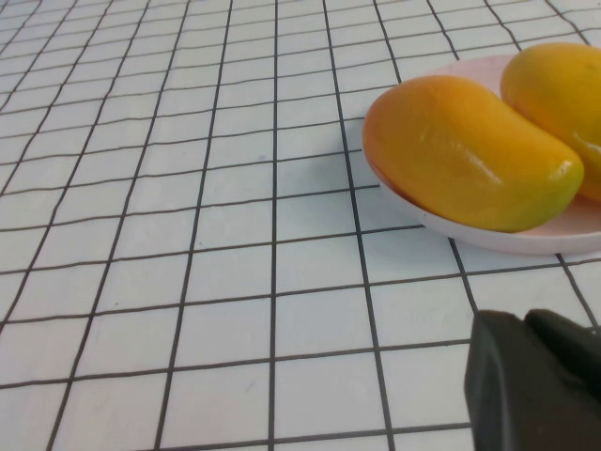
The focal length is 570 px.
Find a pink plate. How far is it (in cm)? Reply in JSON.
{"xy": [575, 232], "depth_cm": 29.5}
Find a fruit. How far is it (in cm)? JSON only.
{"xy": [445, 143], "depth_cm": 28.2}
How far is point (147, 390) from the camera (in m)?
0.27
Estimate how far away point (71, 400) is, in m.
0.27
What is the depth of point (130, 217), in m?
0.37
